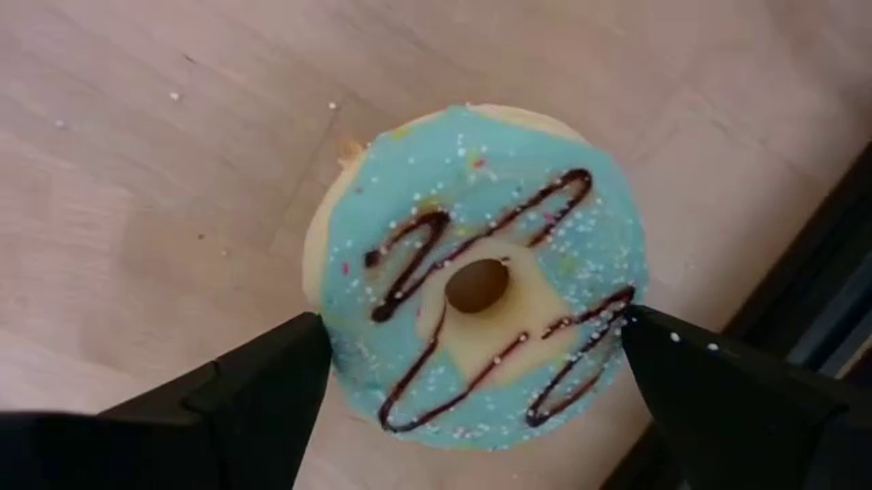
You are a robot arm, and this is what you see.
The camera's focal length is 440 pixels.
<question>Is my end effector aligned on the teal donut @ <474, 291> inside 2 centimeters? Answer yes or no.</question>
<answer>yes</answer>
